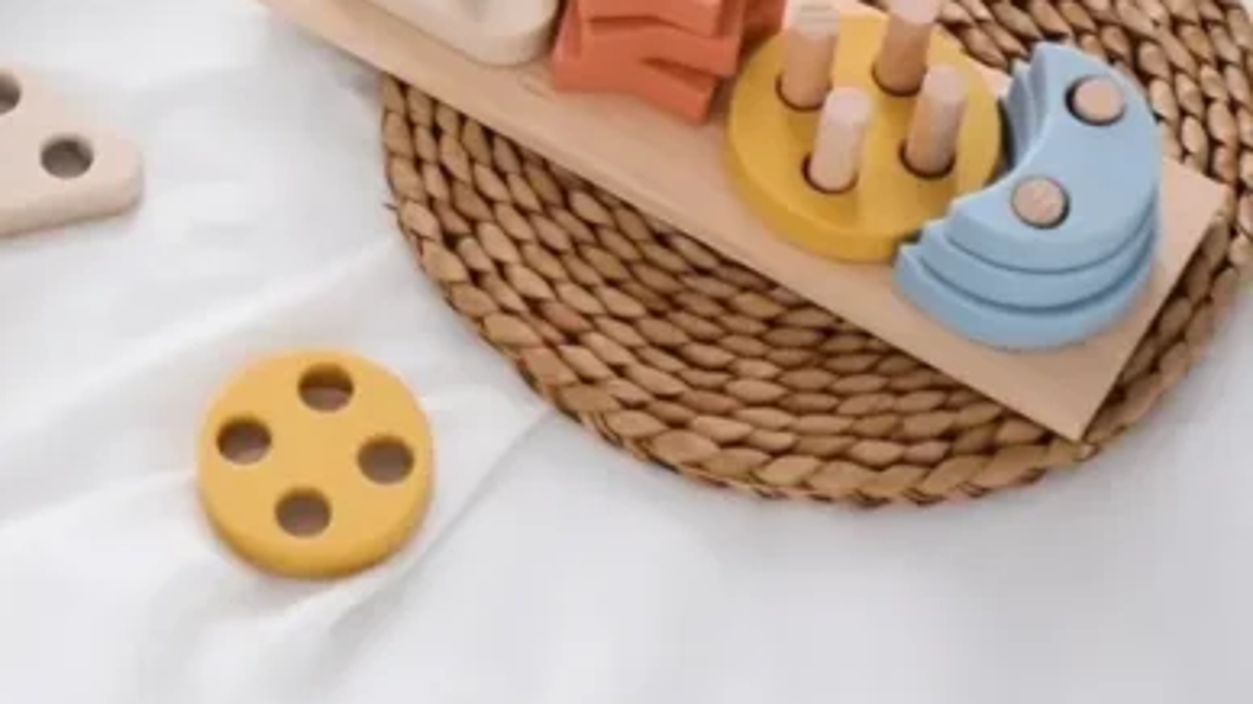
How much jaw opening does the yellow round wooden cookie at pixel (883,153) require, in m? Number only.
0.073
